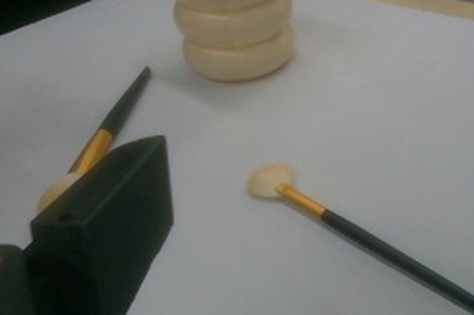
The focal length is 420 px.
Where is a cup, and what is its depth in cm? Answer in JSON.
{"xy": [235, 6], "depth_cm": 32.2}
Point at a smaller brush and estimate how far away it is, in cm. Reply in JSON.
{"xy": [370, 244], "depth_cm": 22.0}
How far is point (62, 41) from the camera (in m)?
0.459
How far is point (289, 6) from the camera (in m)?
0.353
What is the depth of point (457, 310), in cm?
19.3
